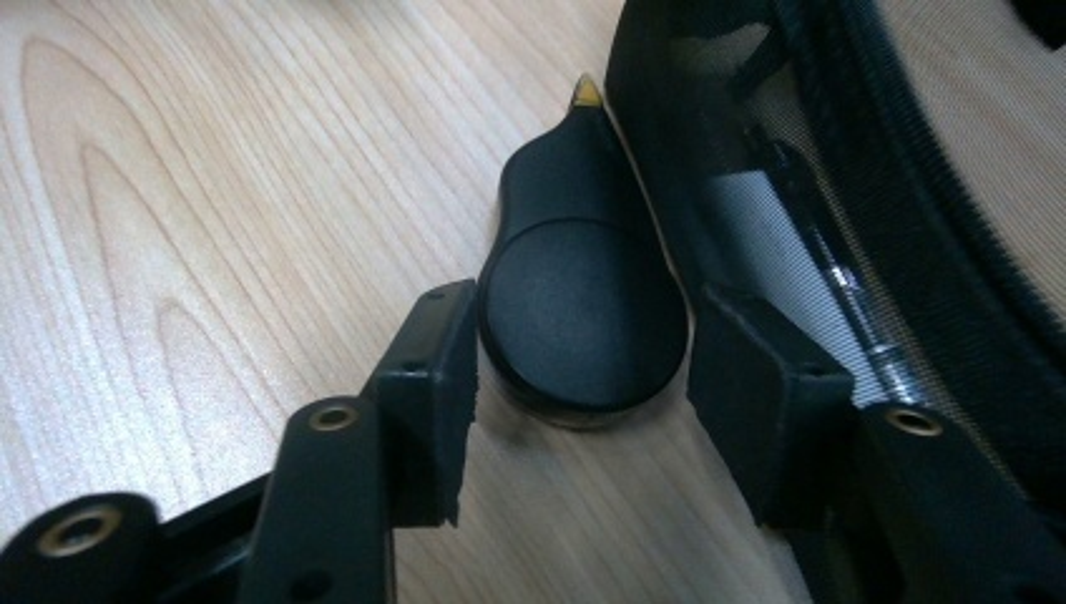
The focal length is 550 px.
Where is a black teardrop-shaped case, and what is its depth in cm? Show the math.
Pixel: (582, 318)
Endpoints: (518, 152), (618, 412)
Span in the image = √((618 − 518)² + (412 − 152)²) = 279 px
Actual span ≈ 6.5 cm
Depth = focal length × actual span ÷ span in the image = 550 × 6.5 ÷ 279 = 12.8 cm
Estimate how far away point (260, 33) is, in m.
0.160
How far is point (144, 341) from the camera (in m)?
0.119
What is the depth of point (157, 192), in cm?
13.4
